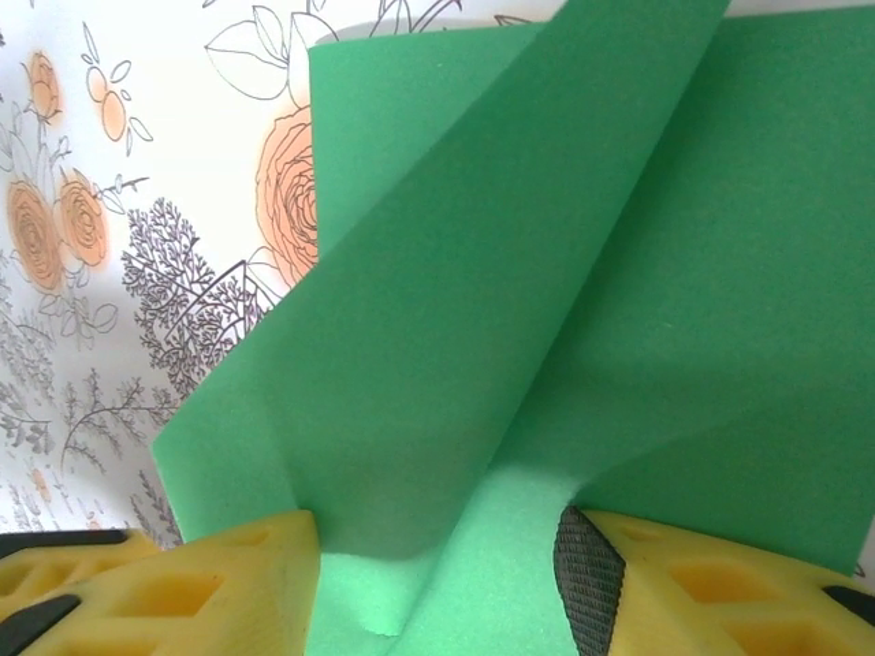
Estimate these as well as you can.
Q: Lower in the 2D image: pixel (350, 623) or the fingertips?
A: pixel (350, 623)
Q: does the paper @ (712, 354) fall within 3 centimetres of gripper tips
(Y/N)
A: N
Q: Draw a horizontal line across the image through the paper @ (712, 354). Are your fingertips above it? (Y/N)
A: N
